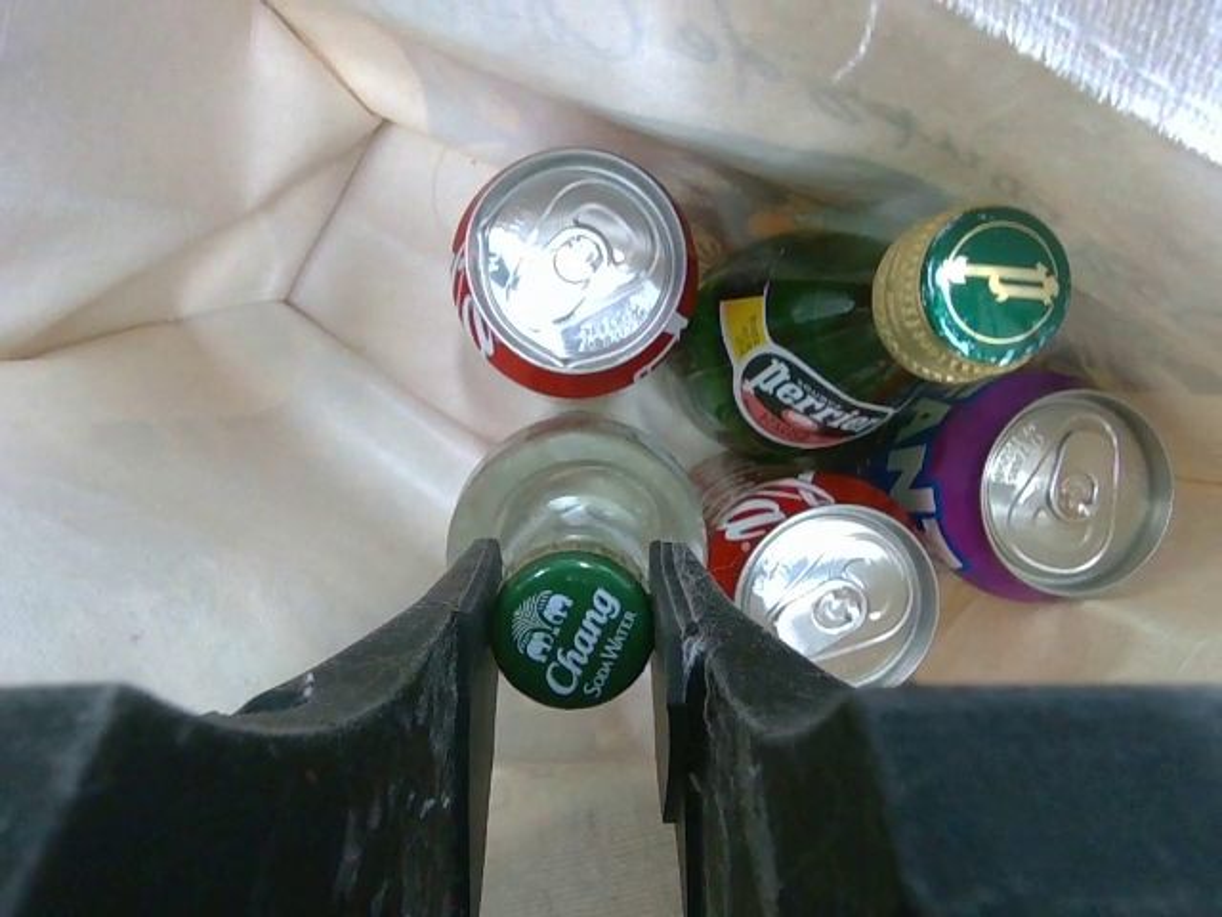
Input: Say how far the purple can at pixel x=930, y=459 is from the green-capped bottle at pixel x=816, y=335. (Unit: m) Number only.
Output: 0.069
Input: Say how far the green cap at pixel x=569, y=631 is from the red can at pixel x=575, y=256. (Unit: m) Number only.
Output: 0.108
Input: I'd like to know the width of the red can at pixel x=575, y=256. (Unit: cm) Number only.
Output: 6.0
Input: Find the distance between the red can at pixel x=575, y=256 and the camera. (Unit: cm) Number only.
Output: 18.0
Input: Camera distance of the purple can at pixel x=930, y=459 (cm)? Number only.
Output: 20.9
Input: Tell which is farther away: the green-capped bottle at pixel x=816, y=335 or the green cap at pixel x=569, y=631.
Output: green-capped bottle
